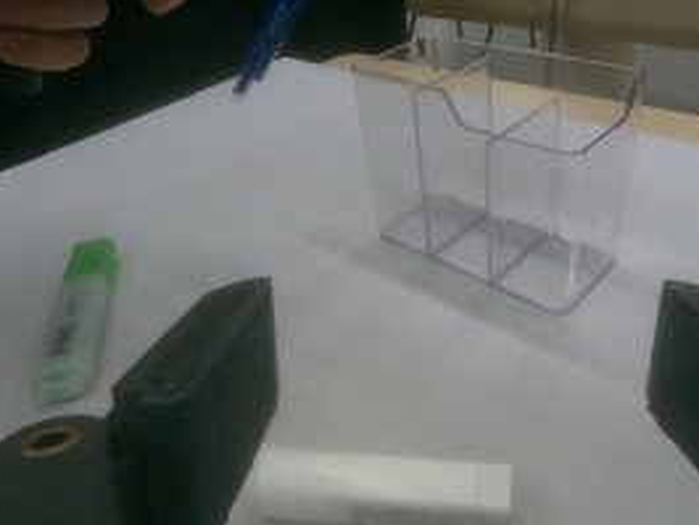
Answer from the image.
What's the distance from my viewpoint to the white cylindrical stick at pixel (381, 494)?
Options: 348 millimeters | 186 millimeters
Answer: 186 millimeters
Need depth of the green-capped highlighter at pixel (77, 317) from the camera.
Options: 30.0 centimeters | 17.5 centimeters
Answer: 30.0 centimeters
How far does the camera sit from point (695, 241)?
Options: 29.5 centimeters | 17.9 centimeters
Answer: 29.5 centimeters
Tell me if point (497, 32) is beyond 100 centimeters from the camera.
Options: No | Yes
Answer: Yes
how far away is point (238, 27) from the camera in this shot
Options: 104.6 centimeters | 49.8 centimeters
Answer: 104.6 centimeters
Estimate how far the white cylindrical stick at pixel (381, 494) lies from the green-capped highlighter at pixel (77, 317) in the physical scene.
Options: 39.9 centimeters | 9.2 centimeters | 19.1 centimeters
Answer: 19.1 centimeters
